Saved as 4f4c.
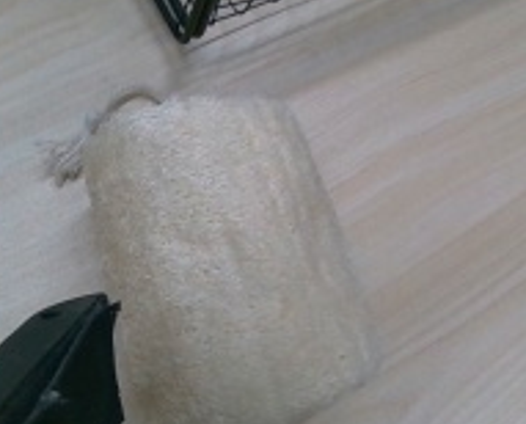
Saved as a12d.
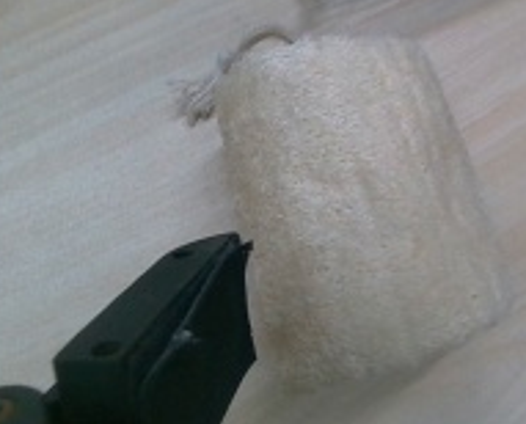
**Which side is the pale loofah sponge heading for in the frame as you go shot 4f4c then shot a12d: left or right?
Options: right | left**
right

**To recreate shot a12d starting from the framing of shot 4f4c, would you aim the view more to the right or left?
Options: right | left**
left

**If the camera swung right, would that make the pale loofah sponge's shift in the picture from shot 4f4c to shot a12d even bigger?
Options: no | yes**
no

